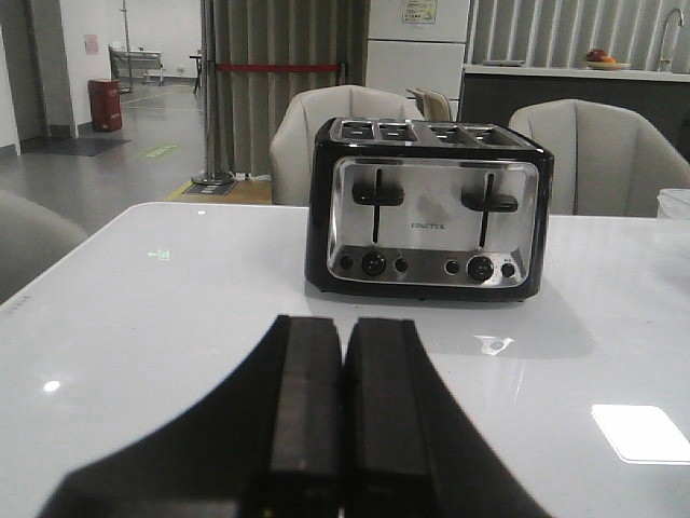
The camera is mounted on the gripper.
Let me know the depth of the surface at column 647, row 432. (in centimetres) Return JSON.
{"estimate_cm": 41}
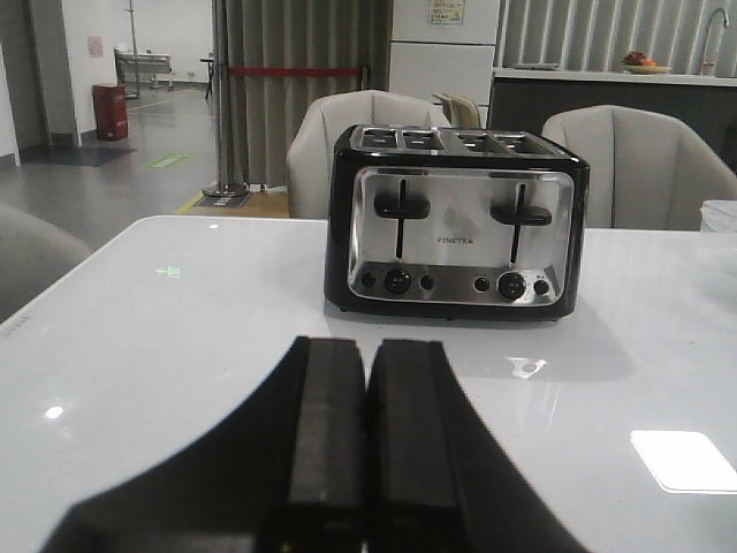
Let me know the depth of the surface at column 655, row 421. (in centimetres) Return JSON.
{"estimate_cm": 45}
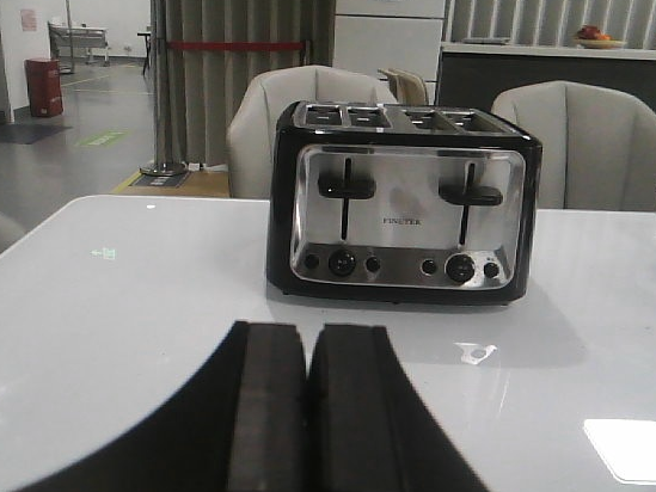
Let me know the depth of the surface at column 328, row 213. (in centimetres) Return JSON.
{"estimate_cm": 57}
